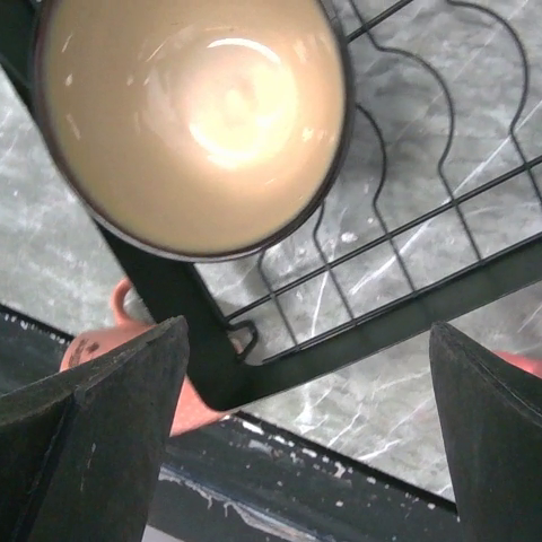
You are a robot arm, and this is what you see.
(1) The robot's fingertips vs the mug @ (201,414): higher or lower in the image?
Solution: In the image, the robot's fingertips appear higher than the mug @ (201,414).
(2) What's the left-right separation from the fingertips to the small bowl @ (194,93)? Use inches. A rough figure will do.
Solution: Estimate: 2 inches left.
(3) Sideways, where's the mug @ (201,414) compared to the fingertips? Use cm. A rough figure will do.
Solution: 6 centimetres left, approximately.
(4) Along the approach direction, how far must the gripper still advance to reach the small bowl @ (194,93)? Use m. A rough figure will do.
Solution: Looks like 0.12 metres.
